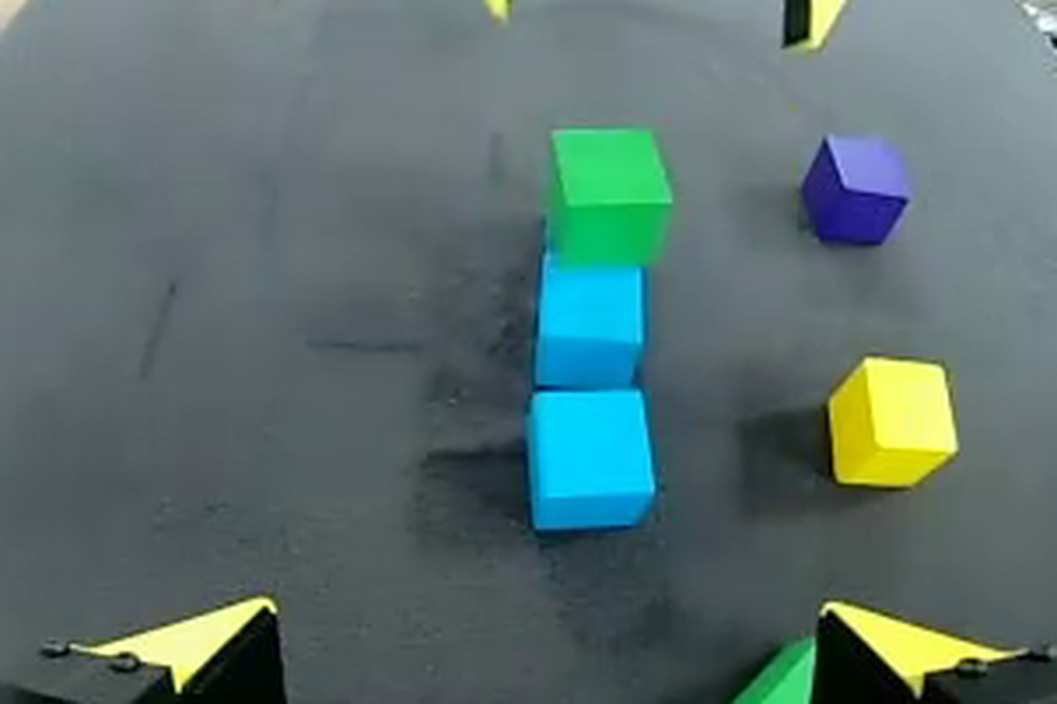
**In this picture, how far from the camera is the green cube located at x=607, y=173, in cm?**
20.5 cm

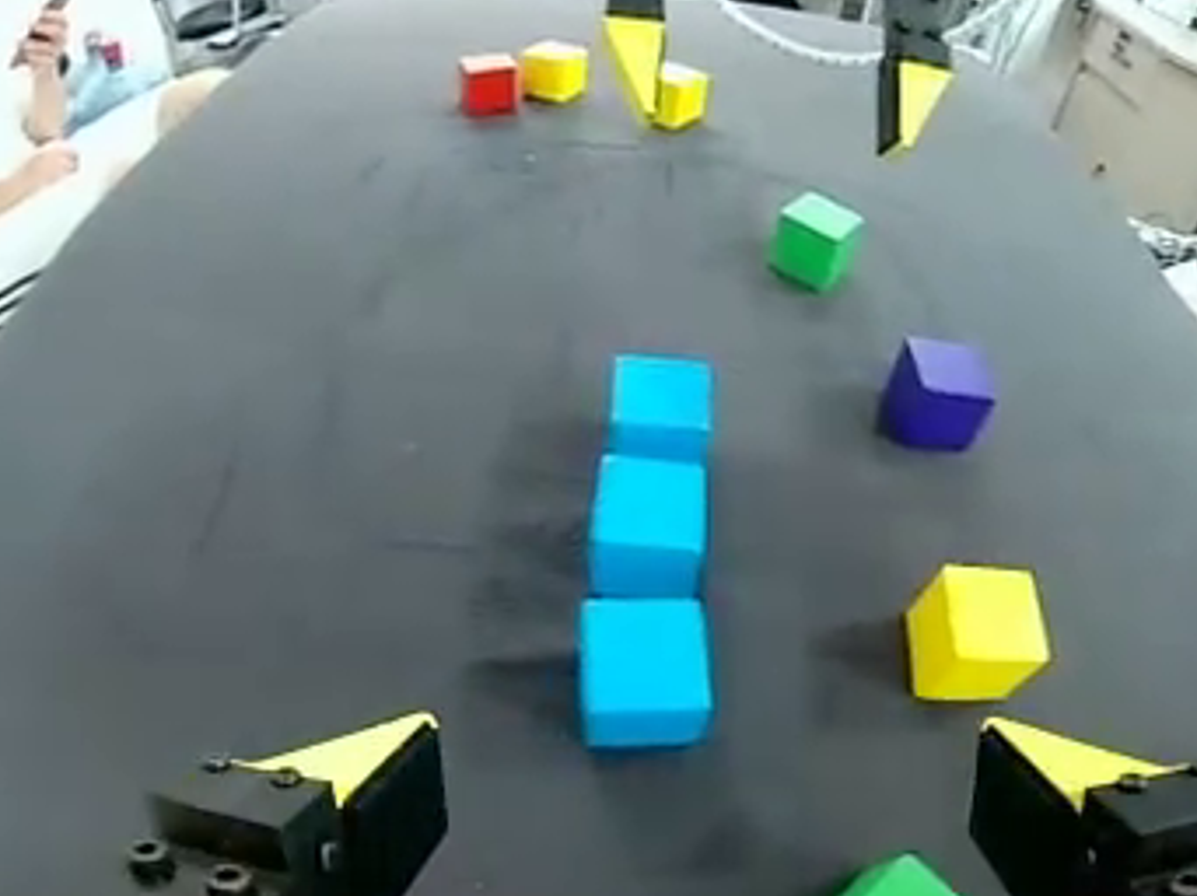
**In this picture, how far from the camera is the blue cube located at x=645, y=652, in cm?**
17.7 cm

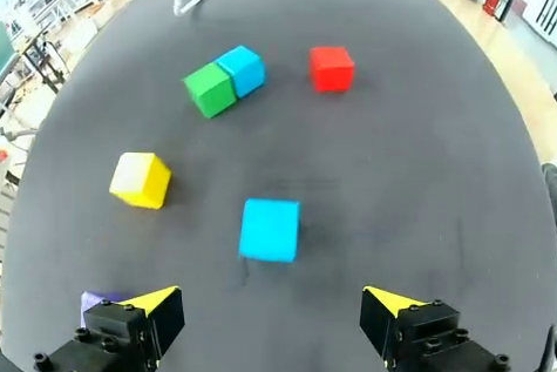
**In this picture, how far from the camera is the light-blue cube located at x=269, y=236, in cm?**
13.4 cm

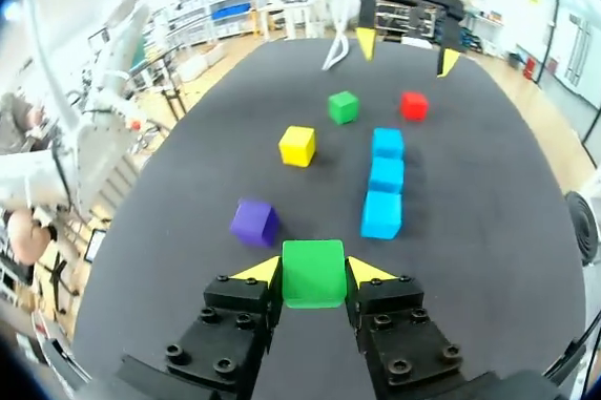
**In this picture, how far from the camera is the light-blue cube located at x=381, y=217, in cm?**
17.3 cm

